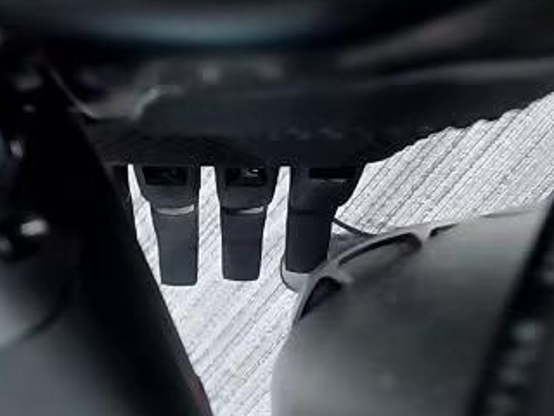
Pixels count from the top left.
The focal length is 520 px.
range to the surface at (447,200)	62.9 cm.
range to the surface at (165,342)	7.4 cm.
range to the surface at (315,158)	9.5 cm.
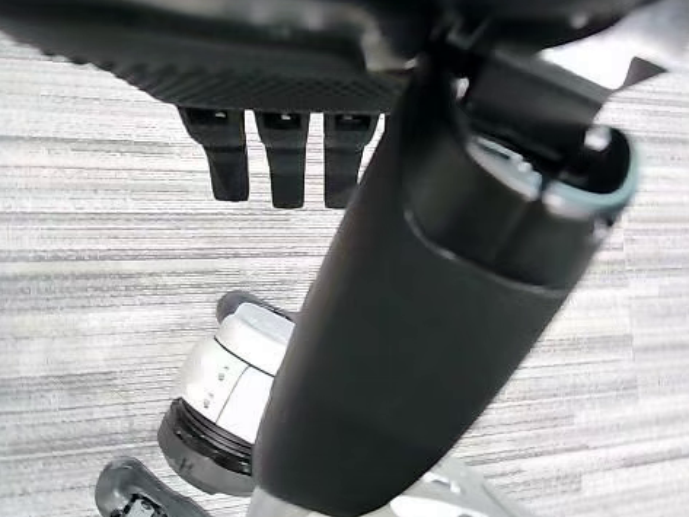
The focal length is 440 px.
range to the surface at (541,492)	69.6 cm.
range to the surface at (194,203)	60.4 cm.
range to the surface at (479,439)	67.4 cm.
